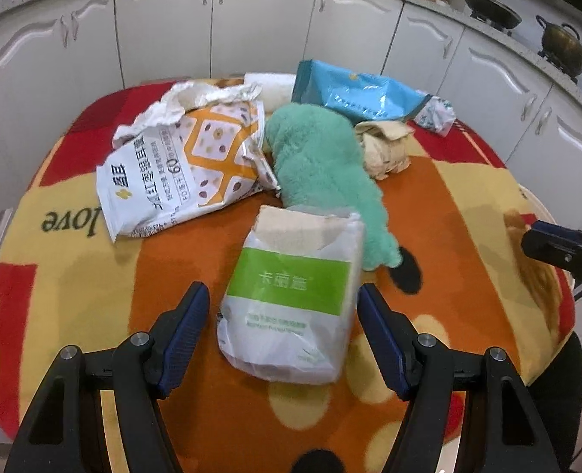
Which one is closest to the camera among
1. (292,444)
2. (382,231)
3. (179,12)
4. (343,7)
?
(292,444)

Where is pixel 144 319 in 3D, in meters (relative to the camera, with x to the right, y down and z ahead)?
(-0.076, 0.045, 0.119)

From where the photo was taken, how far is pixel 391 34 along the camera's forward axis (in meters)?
1.012

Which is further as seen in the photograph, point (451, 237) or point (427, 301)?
point (451, 237)

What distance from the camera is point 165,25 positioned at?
782 millimetres

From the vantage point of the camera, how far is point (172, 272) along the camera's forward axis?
0.449 feet

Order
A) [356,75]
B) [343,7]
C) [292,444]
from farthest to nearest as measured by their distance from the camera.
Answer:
[343,7], [356,75], [292,444]

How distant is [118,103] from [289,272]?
0.935 ft

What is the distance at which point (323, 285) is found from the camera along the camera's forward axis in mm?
106

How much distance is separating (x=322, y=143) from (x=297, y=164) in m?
0.019

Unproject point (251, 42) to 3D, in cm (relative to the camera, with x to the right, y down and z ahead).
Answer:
(-17.6, -89.6, 97.5)

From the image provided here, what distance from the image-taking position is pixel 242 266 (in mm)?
114

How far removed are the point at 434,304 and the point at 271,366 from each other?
11.3cm

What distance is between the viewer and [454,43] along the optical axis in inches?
27.14

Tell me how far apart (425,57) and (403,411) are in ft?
4.258

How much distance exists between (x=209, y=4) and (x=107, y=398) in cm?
128.8

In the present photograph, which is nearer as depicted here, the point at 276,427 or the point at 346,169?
the point at 276,427

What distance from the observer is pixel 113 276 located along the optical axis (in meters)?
0.128

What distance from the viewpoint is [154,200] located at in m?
0.155

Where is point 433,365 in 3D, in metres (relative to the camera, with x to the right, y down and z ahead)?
(0.043, 0.040, 0.065)

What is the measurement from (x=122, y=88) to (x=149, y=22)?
0.368 m

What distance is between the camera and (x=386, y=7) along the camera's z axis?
876 millimetres

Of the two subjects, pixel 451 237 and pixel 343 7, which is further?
pixel 343 7
